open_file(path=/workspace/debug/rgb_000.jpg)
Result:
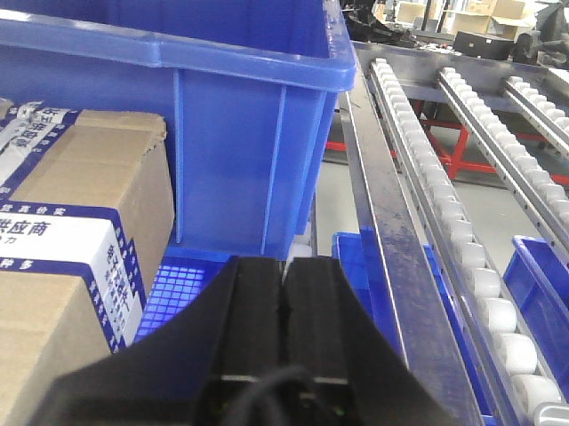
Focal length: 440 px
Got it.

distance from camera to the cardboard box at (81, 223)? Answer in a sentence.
It's roughly 8.6 inches from the lens.

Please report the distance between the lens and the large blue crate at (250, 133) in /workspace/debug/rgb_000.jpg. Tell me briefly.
11.4 inches or so.

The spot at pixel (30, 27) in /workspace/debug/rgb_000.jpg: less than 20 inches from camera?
Yes.

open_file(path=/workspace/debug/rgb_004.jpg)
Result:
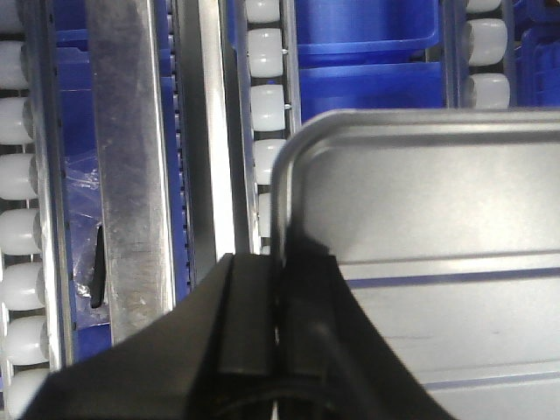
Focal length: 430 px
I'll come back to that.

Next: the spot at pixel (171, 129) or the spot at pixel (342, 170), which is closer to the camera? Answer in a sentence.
The spot at pixel (342, 170) is the nearer one.

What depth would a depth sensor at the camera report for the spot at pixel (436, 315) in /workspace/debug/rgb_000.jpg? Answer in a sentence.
It's roughly 11.9 inches from the lens.

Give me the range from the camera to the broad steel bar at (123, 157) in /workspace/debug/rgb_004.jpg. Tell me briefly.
9.6 inches from the camera.

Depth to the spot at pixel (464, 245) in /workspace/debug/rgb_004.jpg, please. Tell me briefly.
5.1 inches.

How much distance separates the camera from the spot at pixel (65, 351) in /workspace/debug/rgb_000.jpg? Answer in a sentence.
It's roughly 7.5 inches from the lens.

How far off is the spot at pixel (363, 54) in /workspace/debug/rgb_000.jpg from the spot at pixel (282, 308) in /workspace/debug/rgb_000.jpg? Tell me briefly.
approx 36.2 inches

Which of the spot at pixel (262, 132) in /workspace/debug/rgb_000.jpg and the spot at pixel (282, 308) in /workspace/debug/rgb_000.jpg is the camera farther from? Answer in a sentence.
The farther one is the spot at pixel (262, 132) in /workspace/debug/rgb_000.jpg.

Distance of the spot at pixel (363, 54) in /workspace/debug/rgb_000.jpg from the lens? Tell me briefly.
36.8 inches from the camera.

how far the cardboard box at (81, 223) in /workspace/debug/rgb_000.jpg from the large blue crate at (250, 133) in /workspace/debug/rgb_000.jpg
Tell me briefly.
Close to 4.7 inches.

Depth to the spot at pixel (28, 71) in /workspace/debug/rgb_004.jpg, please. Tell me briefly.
Around 10.9 inches.

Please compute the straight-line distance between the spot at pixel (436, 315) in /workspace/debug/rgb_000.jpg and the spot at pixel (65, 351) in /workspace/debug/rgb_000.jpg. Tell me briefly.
Roughly 9.1 inches.

